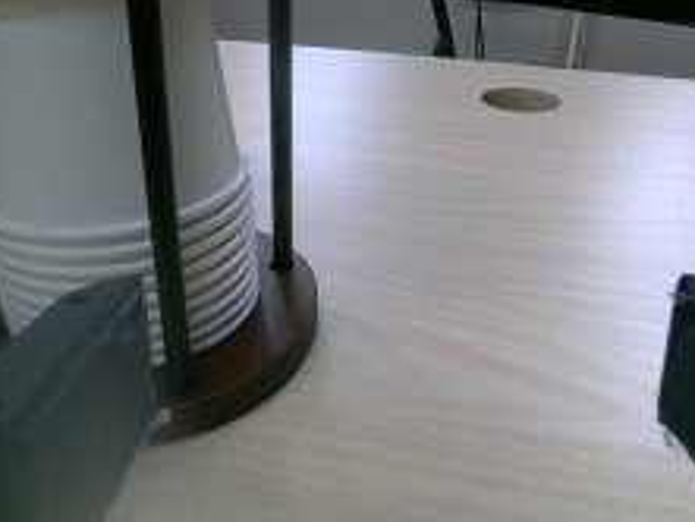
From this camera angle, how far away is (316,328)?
211 millimetres

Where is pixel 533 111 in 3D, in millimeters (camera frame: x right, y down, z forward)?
(110, -89, 407)

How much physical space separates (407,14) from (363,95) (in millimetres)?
1187

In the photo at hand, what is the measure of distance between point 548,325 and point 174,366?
0.396 ft

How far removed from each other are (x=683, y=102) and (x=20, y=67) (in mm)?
400

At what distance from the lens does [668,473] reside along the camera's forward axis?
17.0 cm

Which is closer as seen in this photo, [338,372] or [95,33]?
[95,33]

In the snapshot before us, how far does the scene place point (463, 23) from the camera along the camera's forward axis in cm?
150.8

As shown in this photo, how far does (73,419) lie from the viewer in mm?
75

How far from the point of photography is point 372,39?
5.185 feet

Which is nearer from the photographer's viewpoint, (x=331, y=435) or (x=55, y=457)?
(x=55, y=457)

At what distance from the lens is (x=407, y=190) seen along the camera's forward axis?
1.025ft

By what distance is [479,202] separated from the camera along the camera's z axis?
0.302m

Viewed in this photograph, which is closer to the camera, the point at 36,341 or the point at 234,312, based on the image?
the point at 36,341

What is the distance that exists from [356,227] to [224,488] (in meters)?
0.139

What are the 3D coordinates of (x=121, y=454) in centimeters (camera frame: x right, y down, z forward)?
(-3.0, 2.6, 9.0)

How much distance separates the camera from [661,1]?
34.42 inches

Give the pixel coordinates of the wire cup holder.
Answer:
[221, 350]
